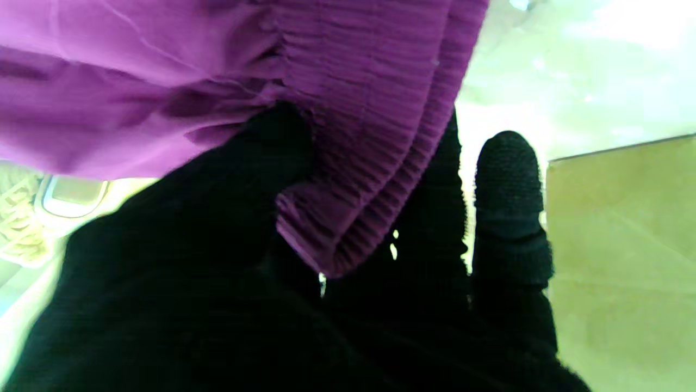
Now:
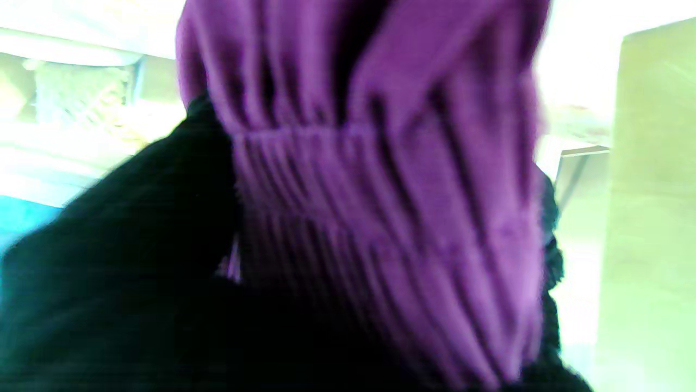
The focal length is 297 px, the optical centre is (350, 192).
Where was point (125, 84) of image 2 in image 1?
[44, 177]
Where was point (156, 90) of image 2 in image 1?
[76, 184]
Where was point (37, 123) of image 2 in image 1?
out of view
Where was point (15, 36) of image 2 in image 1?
out of view
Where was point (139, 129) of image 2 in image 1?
[48, 228]
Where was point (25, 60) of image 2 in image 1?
out of view
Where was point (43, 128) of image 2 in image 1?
out of view
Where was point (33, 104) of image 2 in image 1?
out of view
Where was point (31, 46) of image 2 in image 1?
out of view
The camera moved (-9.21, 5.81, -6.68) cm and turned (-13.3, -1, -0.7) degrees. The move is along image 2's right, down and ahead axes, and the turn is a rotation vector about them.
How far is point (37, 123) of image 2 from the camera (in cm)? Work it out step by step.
Same point in image 1: out of view, so can't triangulate
Depth ≈ 53.1 cm
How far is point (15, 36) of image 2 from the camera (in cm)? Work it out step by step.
Same point in image 1: out of view, so can't triangulate
Depth ≈ 45.8 cm
